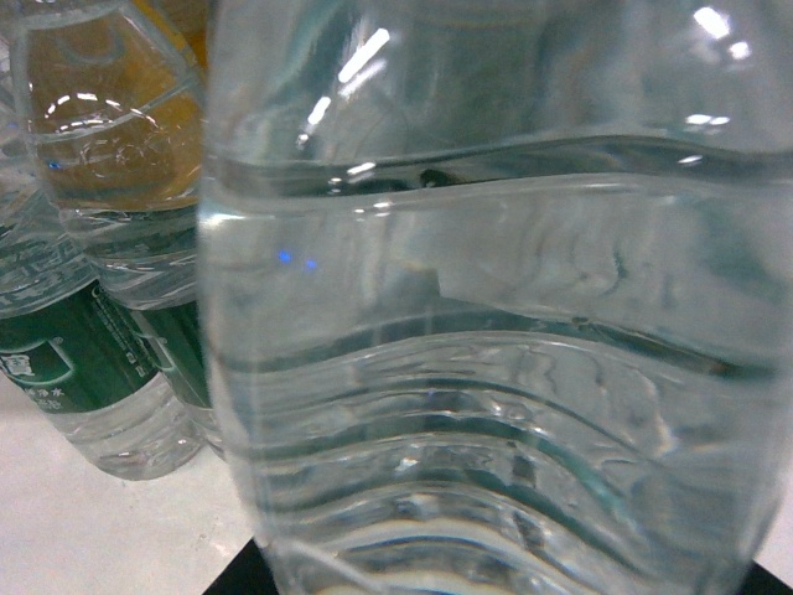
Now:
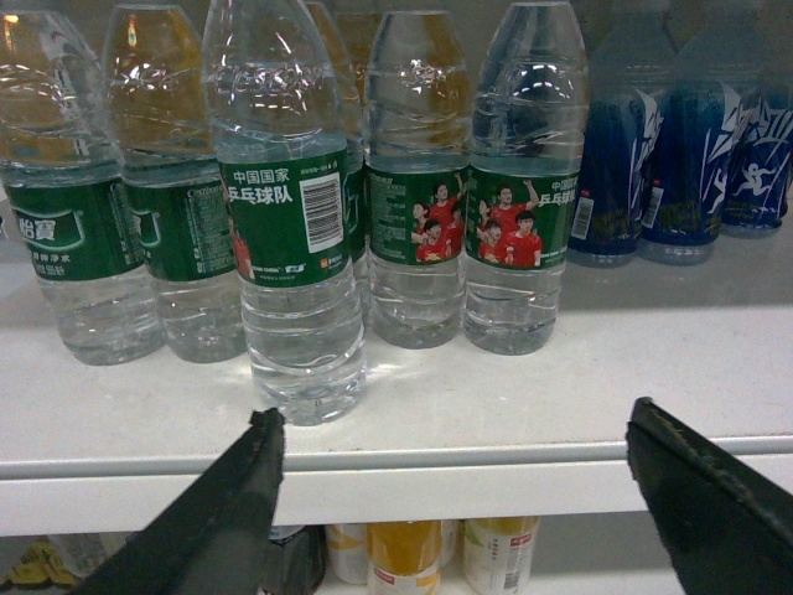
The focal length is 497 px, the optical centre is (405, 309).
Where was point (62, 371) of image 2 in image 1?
[96, 491]
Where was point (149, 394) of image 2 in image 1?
[202, 534]
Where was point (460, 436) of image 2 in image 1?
out of view
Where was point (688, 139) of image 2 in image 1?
out of view
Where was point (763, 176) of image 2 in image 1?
out of view
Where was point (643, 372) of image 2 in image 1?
out of view
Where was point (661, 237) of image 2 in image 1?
out of view
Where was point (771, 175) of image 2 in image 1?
out of view
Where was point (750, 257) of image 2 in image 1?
out of view
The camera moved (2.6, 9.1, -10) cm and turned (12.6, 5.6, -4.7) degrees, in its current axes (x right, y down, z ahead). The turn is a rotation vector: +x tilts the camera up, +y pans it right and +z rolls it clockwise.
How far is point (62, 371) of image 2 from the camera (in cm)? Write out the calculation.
Same point in image 1: (96, 491)
Lens distortion: small
Without the rotation = (96, 491) rotated by (-12.6, -5.6, 4.7) degrees = (-40, 614)
Parallax in y = 614 - 371 = 243 px
Pixels from centre = 614 - 309 = 305 px
Depth = (focal length * move down - pixels from centre * move ahead) / parallax = (497 * 9.1 - 305 * (-10)) / 243 = (4522.7 - (-3050)) / 243 = 7572.7 / 243 = 31.2 cm
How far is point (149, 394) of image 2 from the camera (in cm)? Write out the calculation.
Same point in image 1: (202, 534)
Lens distortion: small
Without the rotation = (202, 534) rotated by (-12.6, -5.6, 4.7) degrees = (82, 676)
Parallax in y = 676 - 394 = 282 px
Pixels from centre = 676 - 309 = 367 px
Depth = (focal length * move down - pixels from centre * move ahead) / parallax = (497 * 9.1 - 367 * (-10)) / 282 = (4522.7 - (-3670)) / 282 = 8192.7 / 282 = 29.1 cm
